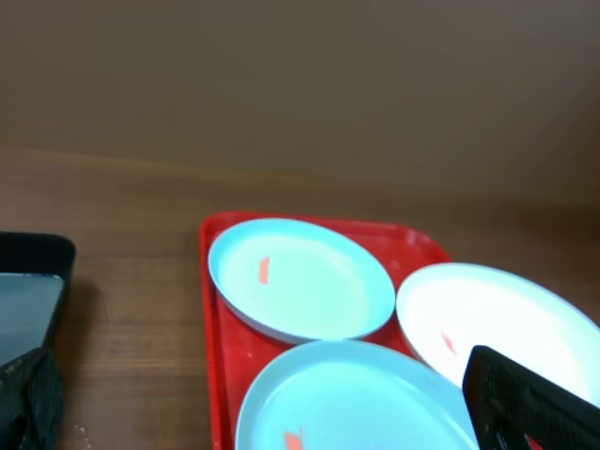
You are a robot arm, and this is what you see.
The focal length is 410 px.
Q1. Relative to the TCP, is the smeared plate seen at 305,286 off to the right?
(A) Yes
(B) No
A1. (A)

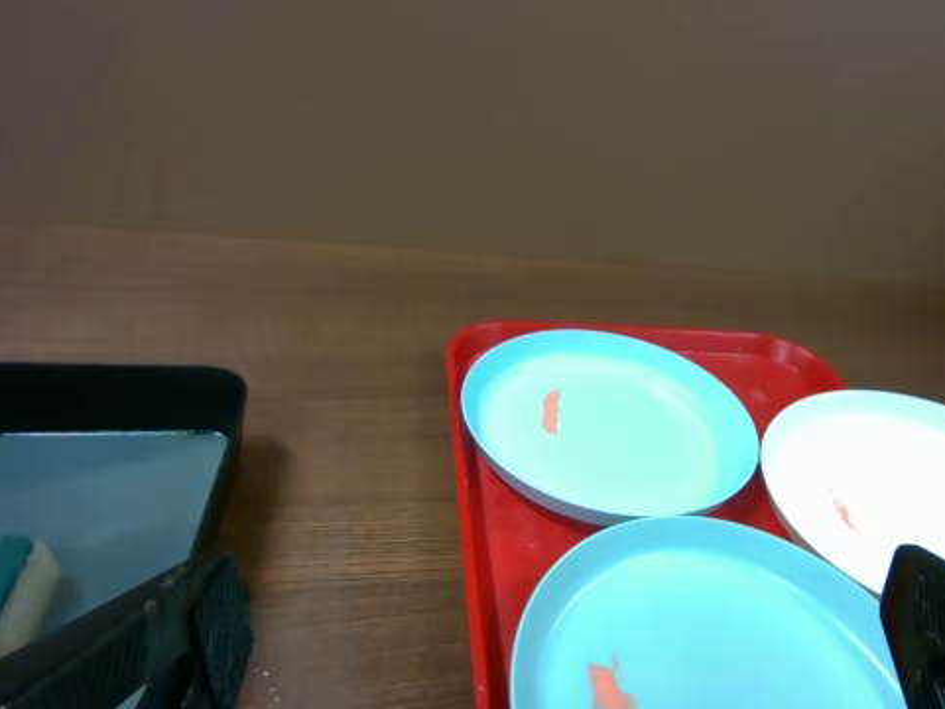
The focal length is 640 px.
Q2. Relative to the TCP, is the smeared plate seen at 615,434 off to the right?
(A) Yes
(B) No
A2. (A)

